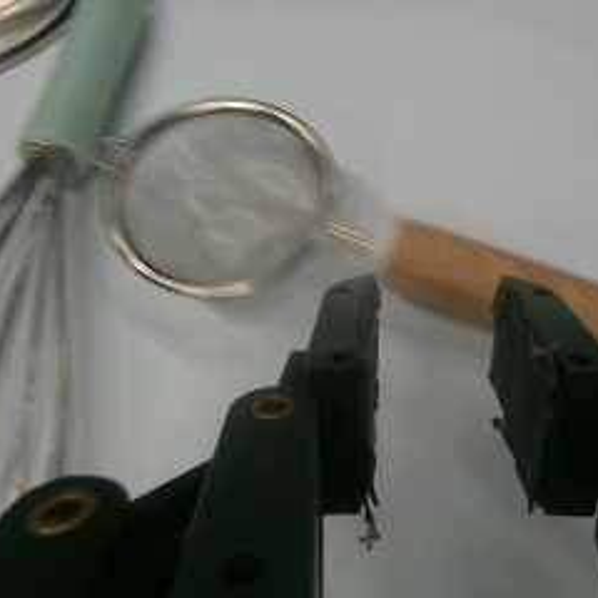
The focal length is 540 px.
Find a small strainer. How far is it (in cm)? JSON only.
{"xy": [218, 198], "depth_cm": 19.6}
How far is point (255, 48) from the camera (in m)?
0.241
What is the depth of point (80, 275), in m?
0.184
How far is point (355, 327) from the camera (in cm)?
8.4
